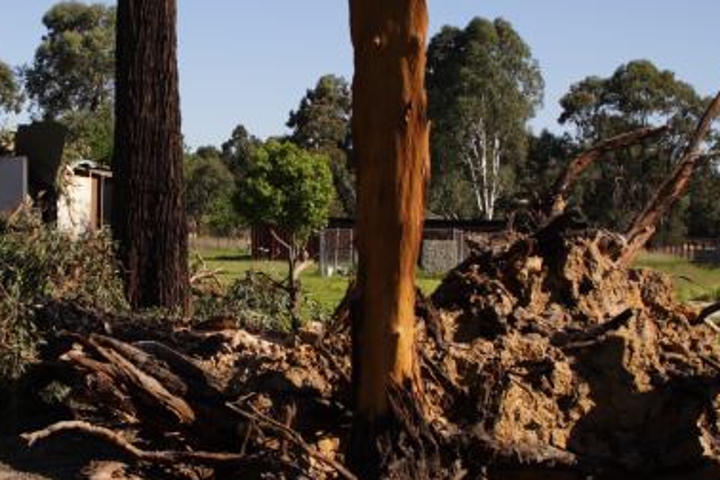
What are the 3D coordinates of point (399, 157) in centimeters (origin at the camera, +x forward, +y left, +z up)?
(484, -16, 34)

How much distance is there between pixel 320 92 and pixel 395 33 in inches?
2424

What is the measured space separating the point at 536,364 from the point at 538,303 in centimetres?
82

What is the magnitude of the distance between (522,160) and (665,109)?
738cm

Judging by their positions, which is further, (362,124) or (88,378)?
(88,378)

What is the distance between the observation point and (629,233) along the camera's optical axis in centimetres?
713

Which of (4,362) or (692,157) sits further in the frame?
(4,362)

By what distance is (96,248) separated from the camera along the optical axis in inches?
462

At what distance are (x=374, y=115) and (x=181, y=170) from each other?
7.90 meters

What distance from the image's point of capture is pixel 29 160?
20429 millimetres

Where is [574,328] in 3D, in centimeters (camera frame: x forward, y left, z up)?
(621, -113, -48)

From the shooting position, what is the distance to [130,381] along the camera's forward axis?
19.3 feet

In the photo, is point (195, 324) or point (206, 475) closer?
point (206, 475)

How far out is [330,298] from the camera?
75.4 feet

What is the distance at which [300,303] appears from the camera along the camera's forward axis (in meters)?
12.3

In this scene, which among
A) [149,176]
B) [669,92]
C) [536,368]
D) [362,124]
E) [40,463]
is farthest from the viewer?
[669,92]

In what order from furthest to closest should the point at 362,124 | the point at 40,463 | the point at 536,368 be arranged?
the point at 40,463
the point at 536,368
the point at 362,124

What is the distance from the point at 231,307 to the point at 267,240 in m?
33.1

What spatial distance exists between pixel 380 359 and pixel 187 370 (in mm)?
1350

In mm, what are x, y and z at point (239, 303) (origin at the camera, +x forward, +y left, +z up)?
(12418, 1332, -700)

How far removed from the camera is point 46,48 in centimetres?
5829

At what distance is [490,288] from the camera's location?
21.5 ft

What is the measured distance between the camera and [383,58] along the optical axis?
15.8 feet
